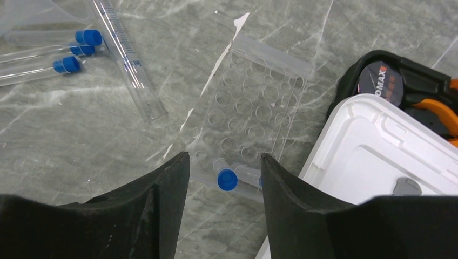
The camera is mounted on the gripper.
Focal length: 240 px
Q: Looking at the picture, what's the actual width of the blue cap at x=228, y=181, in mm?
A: ~13 mm.
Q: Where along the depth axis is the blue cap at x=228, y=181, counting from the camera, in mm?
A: ~150 mm.
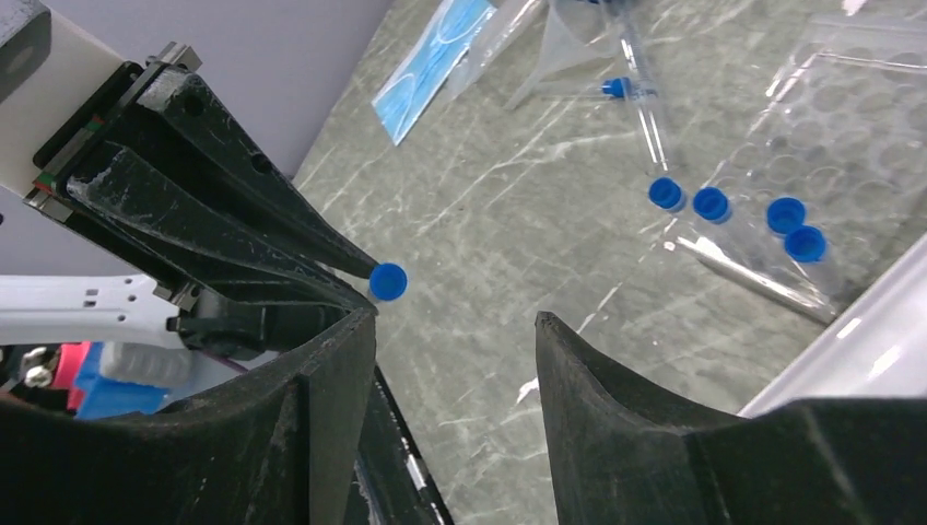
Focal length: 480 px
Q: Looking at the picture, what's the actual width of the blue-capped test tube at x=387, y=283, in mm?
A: ~13 mm.
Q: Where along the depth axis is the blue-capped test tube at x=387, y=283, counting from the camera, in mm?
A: ~164 mm.
